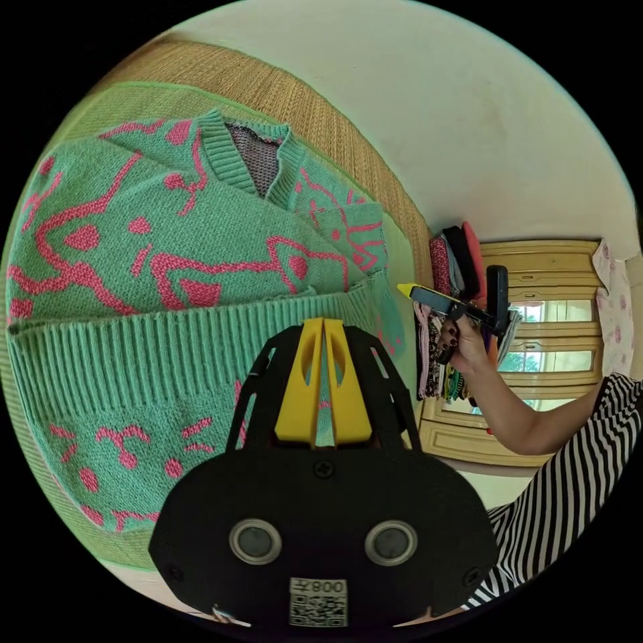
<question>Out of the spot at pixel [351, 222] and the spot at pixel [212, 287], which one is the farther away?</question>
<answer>spot at pixel [351, 222]</answer>
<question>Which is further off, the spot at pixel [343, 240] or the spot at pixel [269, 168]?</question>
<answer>spot at pixel [343, 240]</answer>
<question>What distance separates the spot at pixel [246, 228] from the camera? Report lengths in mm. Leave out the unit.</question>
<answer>175</answer>
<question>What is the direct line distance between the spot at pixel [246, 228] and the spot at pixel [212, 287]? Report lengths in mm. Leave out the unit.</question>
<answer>73</answer>
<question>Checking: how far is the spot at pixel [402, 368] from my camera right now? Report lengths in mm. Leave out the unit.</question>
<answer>579</answer>
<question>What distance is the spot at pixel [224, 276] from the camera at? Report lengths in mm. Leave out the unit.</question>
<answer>164</answer>
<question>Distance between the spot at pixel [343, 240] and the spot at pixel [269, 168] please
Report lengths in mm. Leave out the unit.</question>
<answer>174</answer>
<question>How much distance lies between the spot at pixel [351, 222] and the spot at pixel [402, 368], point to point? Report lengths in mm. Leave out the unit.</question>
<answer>466</answer>
